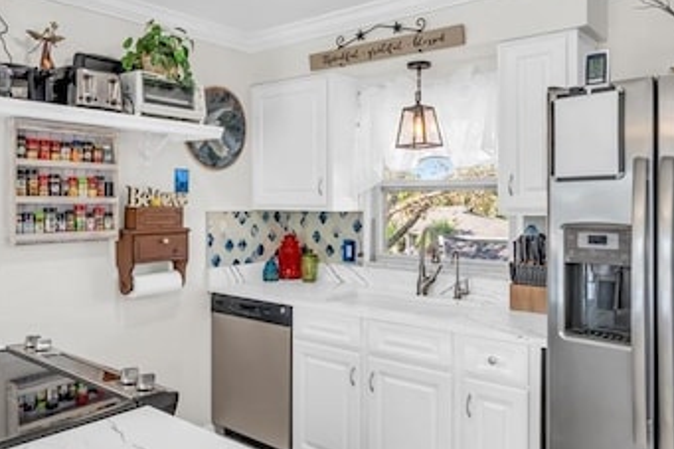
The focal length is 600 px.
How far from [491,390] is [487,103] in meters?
1.42

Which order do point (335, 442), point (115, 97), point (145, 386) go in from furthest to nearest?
point (335, 442)
point (115, 97)
point (145, 386)

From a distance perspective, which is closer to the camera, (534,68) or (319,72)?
(534,68)

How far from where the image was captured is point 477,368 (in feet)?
7.90

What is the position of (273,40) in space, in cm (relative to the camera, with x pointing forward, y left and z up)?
(348, 38, 108)

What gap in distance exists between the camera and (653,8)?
259 centimetres

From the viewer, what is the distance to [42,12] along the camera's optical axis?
8.48ft

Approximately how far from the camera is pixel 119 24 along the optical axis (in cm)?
290

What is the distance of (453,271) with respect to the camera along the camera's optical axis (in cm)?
316

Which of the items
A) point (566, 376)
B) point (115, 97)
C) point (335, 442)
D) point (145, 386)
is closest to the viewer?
point (145, 386)

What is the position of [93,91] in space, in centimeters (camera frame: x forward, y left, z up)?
(229, 96, 52)

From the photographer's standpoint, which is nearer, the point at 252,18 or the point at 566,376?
the point at 566,376

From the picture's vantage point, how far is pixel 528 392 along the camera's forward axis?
2275 millimetres

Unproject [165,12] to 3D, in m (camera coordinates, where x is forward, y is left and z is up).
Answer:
(3.05, 0.90, 1.11)

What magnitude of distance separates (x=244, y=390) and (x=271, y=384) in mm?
225

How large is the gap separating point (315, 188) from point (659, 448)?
1.97m

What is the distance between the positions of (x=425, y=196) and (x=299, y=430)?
1.40 meters

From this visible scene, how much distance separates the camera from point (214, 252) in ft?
11.2

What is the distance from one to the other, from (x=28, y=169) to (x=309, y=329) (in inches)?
57.9

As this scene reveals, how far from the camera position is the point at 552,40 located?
2544 mm

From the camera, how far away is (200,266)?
3342mm

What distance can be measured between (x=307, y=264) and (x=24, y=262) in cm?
157

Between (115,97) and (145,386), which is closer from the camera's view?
(145,386)
